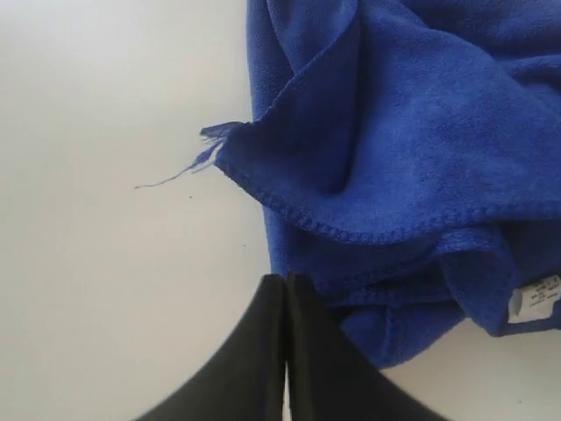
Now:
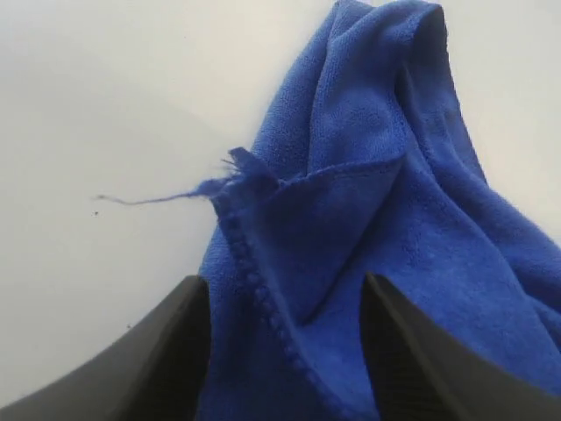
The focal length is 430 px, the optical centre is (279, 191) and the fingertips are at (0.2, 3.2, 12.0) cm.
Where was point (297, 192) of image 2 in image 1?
[272, 119]
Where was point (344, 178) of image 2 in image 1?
[302, 84]
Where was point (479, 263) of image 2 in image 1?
[452, 68]
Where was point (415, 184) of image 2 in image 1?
[379, 34]
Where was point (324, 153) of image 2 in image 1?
[300, 62]
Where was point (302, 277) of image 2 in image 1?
[318, 165]
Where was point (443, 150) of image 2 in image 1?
out of view
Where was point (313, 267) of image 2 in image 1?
[324, 154]
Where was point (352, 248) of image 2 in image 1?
[352, 120]
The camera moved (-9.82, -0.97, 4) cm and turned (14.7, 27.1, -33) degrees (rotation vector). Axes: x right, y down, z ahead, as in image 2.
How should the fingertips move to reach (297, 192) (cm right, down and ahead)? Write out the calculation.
Match in image 1: (272, 119)
Lens distortion: small
Corrected for the turn = (272, 119) rotated by (-14.7, -27.1, 33) degrees = (77, 171)
Disparity in x = 77 - 297 = -220 px
Pixels from centre = 77 - 279 = -202 px
Depth = (focal length * move right - pixels from centre * move ahead) / disparity = (430 * (-9.82) - (-202) * 4) / (-220) = (-4222.6 - (-808)) / (-220) = -3414.6 / (-220) = 15.5 cm
Right of the camera = (x - centre x) * depth / focal length = (297 - 279) * 15.5 / 430 = 0.6 cm
Down from the camera = (y - centre y) * depth / focal length = (192 - 191) * 15.5 / 430 = 0.0 cm
Offset = (right, down, depth) - fingertips = (0.6, 0.0, 15.5) - (0.2, 3.2, 12.0) = (0.4, -3.2, 3.5) cm
Would closing now pinch that exact spot? no
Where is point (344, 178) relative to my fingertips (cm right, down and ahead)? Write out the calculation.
Match in image 1: (302, 84)
Lens distortion: small
Corrected for the turn = (302, 84) rotated by (-14.7, -27.1, 33) degrees = (128, 160)
Disparity in x = 128 - 344 = -216 px
Pixels from centre = 128 - 279 = -151 px
Depth = (focal length * move right - pixels from centre * move ahead) / disparity = (430 * (-9.82) - (-151) * 4) / (-216) = (-4222.6 - (-604)) / (-216) = -3618.6 / (-216) = 16.8 cm
Right of the camera = (x - centre x) * depth / focal length = (344 - 279) * 16.8 / 430 = 2.5 cm
Down from the camera = (y - centre y) * depth / focal length = (178 - 191) * 16.8 / 430 = -0.5 cm
Offset = (right, down, depth) - fingertips = (2.5, -0.5, 16.8) - (0.2, 3.2, 12.0) = (2.3, -3.7, 4.8) cm
Would closing now pinch that exact spot? no
